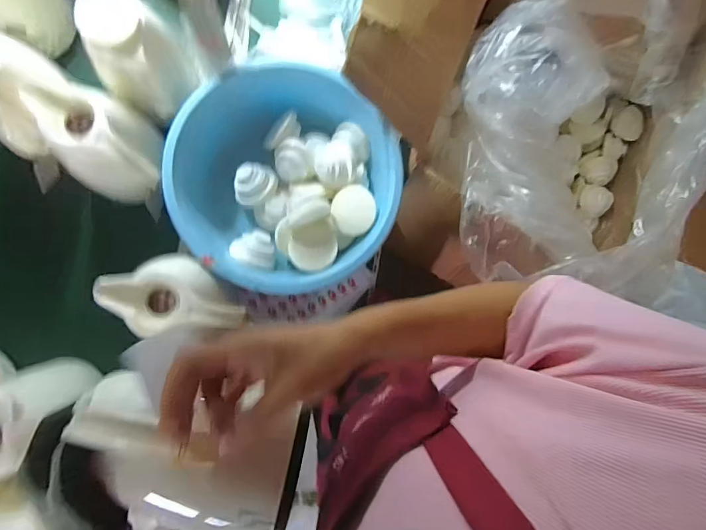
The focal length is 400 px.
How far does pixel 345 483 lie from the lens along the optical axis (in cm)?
31.5

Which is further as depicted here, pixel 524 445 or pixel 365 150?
pixel 365 150

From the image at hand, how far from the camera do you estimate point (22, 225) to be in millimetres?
711

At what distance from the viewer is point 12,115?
57.8cm

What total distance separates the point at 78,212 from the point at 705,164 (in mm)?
1093

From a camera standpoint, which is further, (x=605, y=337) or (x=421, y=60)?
(x=421, y=60)

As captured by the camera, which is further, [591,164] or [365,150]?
[591,164]

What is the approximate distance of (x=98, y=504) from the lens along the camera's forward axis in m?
0.340

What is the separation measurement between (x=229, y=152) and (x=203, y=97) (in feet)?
0.325

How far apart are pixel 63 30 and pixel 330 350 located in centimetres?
81.4

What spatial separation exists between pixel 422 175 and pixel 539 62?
25.8 cm

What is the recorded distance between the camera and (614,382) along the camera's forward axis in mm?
234

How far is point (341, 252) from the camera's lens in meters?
0.703

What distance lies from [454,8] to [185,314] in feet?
2.228

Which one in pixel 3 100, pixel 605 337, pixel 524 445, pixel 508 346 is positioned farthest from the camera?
pixel 3 100

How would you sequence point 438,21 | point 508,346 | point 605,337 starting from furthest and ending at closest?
1. point 438,21
2. point 508,346
3. point 605,337

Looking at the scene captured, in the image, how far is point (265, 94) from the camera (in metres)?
0.680

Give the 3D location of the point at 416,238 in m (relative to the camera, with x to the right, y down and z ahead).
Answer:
(0.129, -0.055, 0.811)

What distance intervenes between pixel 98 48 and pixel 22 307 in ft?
1.565

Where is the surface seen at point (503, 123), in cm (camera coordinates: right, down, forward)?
(27.6, -26.0, 73.5)

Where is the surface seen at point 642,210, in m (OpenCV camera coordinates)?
(0.533, -0.101, 0.738)

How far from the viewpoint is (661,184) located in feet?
2.347

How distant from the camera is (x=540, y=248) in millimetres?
736
